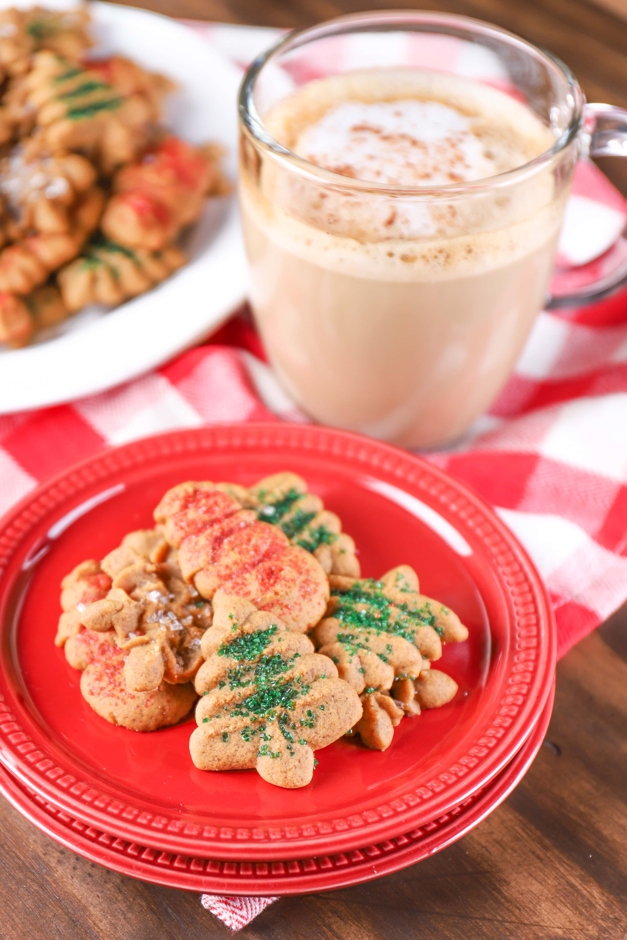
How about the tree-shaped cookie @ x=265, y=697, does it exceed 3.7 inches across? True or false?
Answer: false
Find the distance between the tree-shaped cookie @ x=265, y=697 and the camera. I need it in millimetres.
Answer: Depth: 317 millimetres.
